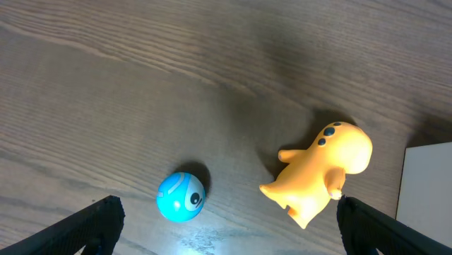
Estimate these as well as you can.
Taking error as where the robot ended minus where it should be, in image x increasing rightward: if it should be at the blue ball at column 181, row 195 but ended at the yellow dinosaur toy at column 308, row 183, is the error positive or negative?
positive
To give the blue ball at column 181, row 195 more sideways clearance from the yellow dinosaur toy at column 308, row 183, which way should the blue ball at column 181, row 195 be slid in the image, left or right?
left
